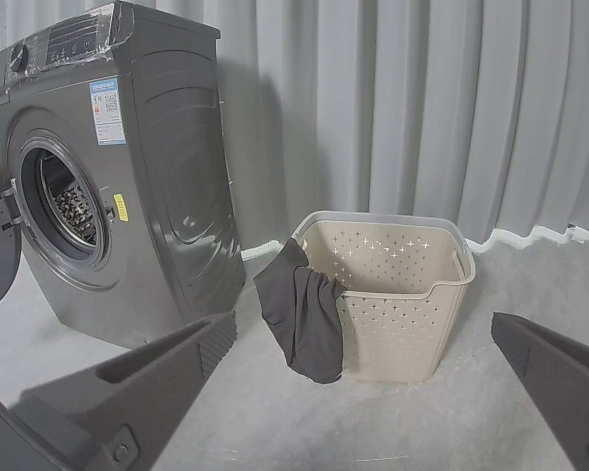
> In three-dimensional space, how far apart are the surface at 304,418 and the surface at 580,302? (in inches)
approximately 38.6 in
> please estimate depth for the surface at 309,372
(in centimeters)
approximately 57.3 cm
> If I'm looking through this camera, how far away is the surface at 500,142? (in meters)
approximately 0.815 m
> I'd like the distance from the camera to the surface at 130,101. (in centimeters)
approximately 42.6 cm
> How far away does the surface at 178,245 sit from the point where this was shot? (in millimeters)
approximately 627 mm
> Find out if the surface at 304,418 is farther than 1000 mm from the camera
no
